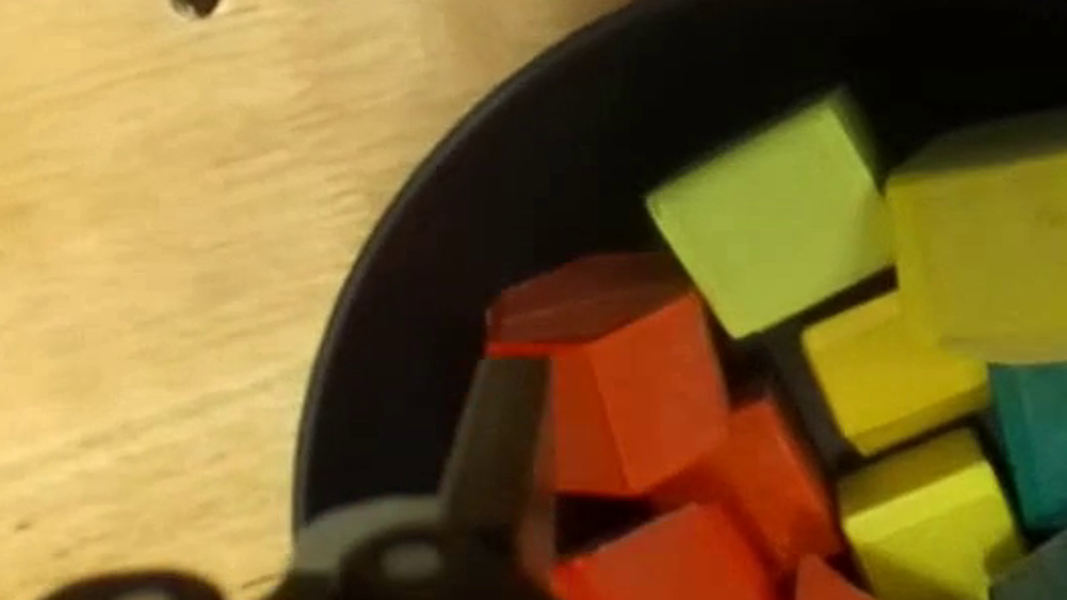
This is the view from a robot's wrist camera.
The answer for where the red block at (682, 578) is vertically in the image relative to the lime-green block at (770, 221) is down.
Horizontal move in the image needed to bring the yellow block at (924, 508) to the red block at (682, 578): left.
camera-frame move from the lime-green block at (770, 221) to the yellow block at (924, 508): 1.0 inches right, 1.9 inches down and 0.8 inches forward
